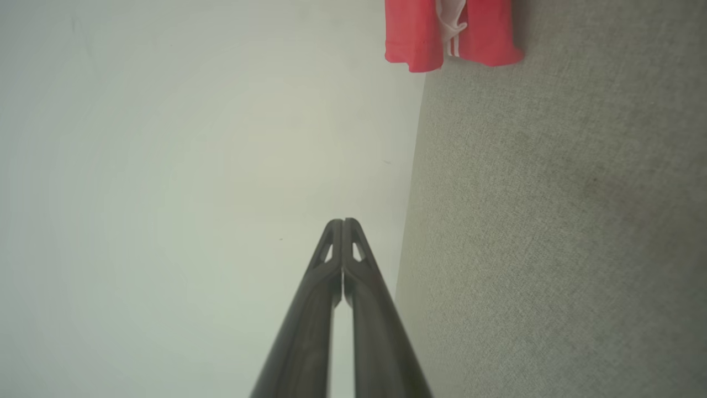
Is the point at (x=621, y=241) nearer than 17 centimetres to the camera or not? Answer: yes
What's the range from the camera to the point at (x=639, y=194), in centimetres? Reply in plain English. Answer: The camera sees the point at (x=639, y=194) at a depth of 11.0 centimetres.
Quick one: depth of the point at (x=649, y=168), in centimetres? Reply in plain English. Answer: The point at (x=649, y=168) has a depth from the camera of 10.5 centimetres.
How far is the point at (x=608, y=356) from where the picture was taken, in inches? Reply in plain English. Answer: The point at (x=608, y=356) is at a depth of 4.9 inches.
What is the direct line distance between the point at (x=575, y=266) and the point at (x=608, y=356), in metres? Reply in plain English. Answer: The actual distance between the point at (x=575, y=266) and the point at (x=608, y=356) is close to 0.045 metres.
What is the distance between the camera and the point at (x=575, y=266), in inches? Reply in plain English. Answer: From the viewpoint of this photo, the point at (x=575, y=266) is 5.6 inches away.
